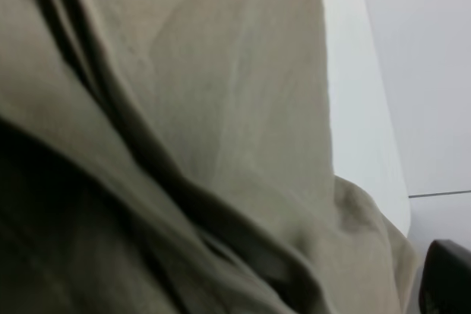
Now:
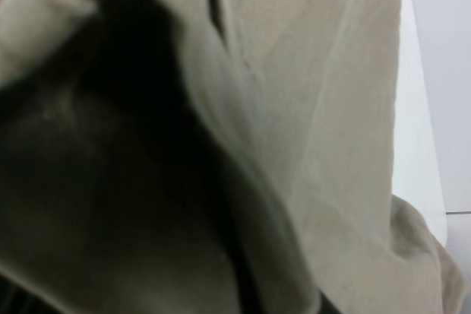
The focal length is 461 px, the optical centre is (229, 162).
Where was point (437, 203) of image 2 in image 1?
[399, 188]
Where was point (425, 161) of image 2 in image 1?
[382, 146]
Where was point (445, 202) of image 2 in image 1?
[407, 187]
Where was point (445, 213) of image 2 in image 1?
[408, 196]
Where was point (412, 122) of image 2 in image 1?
[367, 109]
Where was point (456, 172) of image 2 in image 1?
[414, 155]
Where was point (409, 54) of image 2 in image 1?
[362, 42]
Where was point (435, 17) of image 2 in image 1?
[386, 5]
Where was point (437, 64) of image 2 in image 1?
[389, 51]
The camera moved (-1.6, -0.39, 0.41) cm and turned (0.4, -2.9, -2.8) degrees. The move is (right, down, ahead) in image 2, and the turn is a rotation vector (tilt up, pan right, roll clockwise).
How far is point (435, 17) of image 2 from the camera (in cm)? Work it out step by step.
Match in image 1: (386, 5)
Lens distortion: small
Without the rotation = (386, 5) rotated by (-0.4, 2.9, 2.8) degrees = (420, 14)
Disparity in x = 420 - 435 = -15 px
Pixels from centre = 420 - 229 = 191 px
Depth = (focal length * move right - pixels from centre * move ahead) / disparity = (461 * (-1.6) - 191 * 0.41) / (-15) = (-737.6 - 78.31) / (-15) = -815.91 / (-15) = 54.4 cm
